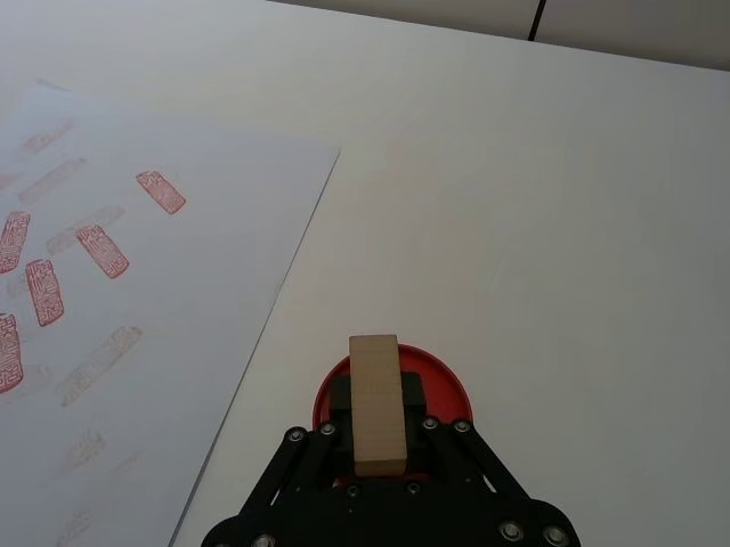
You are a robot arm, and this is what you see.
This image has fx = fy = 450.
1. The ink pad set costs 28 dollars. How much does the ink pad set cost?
The ink pad set costs 28 dollars.
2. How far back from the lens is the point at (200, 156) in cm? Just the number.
25.6
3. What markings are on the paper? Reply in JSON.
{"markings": "red elongated stamp prints, some faint"}
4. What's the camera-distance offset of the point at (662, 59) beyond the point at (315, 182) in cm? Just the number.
6.0
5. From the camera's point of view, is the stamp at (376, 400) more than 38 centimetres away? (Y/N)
N
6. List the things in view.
There is a black gripper, a wooden block, a round red object and a sheet of paper with red prints on a white surface.
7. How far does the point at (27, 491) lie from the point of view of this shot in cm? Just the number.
17.5
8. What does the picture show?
A black robotic gripper holds a wooden block over a round red object, beside a sheet of paper with red stamped marks on a white surface.
